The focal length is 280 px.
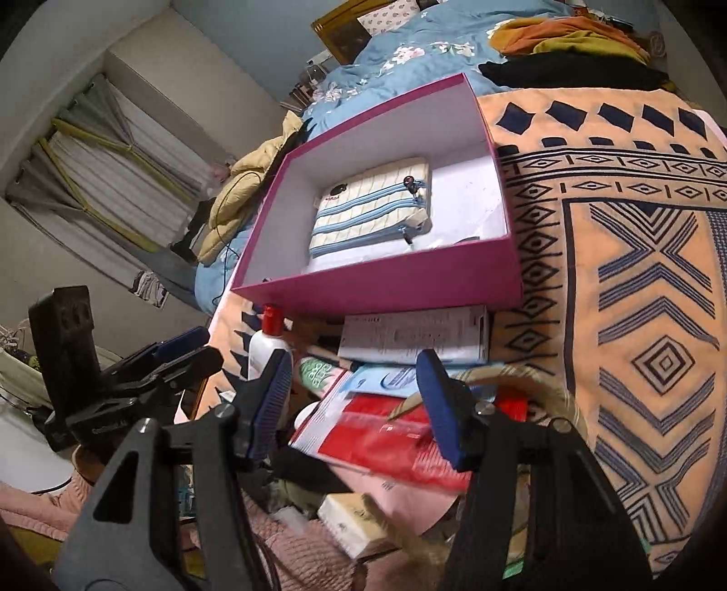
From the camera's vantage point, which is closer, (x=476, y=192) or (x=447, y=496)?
(x=447, y=496)

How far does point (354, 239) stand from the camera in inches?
13.99

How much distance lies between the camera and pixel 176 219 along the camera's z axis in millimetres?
2167

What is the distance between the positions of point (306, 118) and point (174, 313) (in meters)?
1.731

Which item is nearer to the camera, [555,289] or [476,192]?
[555,289]

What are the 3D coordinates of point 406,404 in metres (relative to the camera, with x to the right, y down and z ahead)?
(0.032, 0.070, 0.151)

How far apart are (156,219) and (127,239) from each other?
33.6cm

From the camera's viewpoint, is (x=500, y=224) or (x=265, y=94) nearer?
(x=500, y=224)

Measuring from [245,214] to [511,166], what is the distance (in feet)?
2.917

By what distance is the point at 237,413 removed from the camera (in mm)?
70

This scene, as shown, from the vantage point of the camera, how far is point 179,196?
2.147m

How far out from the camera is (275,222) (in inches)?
14.58

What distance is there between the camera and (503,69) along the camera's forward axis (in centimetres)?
49.0

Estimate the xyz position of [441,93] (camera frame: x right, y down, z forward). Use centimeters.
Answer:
(10.5, -22.4, 26.1)

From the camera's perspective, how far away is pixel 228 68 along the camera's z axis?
1.904 meters

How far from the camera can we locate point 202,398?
1.430 ft

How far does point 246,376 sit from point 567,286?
0.410 meters

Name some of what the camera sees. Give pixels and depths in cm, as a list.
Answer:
- red packet (385,436): 17.9 cm
